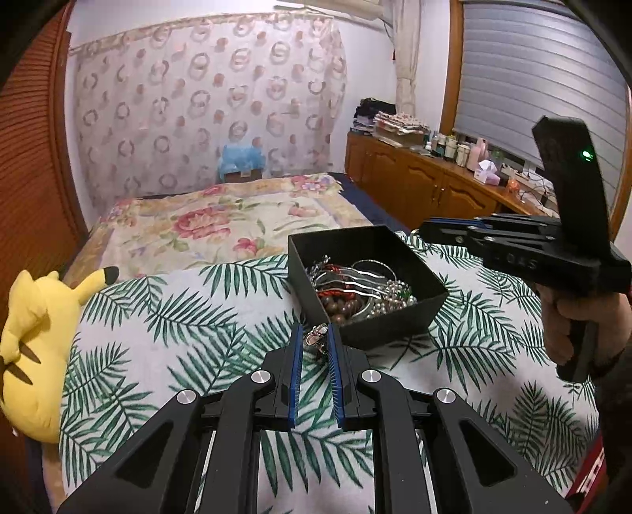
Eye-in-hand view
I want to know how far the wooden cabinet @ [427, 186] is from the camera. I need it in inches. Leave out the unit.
54.2
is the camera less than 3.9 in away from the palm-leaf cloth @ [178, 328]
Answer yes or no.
No
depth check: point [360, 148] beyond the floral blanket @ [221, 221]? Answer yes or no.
Yes
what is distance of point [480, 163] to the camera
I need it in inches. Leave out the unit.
41.9
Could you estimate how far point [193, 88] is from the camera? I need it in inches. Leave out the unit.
50.1
